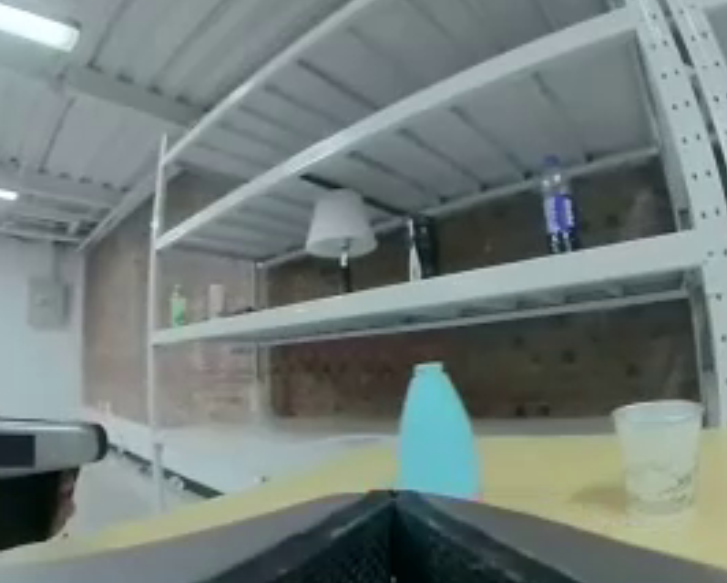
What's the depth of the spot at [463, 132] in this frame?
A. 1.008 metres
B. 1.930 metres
A.
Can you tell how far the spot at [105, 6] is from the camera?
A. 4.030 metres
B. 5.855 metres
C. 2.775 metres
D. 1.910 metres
D.
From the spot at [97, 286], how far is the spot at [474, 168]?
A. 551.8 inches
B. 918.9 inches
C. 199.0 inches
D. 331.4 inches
C.
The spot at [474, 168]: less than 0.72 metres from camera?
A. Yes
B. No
B.
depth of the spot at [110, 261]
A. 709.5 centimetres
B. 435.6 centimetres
B.
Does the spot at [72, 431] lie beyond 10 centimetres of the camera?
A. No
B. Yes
B.
